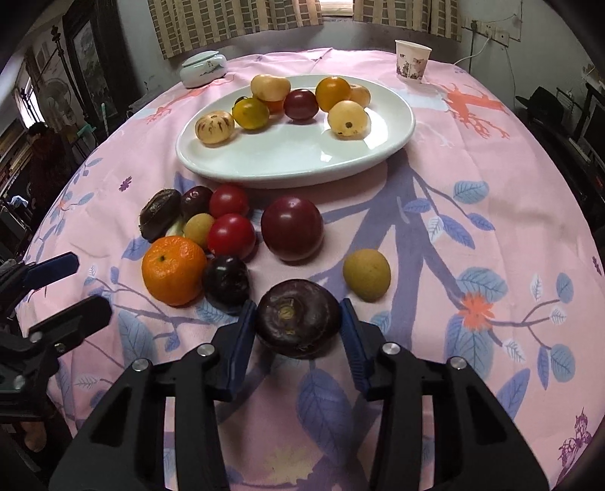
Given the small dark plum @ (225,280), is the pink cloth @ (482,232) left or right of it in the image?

right

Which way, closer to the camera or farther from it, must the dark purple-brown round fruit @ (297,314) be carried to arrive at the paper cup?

farther

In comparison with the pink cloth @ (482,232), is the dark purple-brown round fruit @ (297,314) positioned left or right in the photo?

left

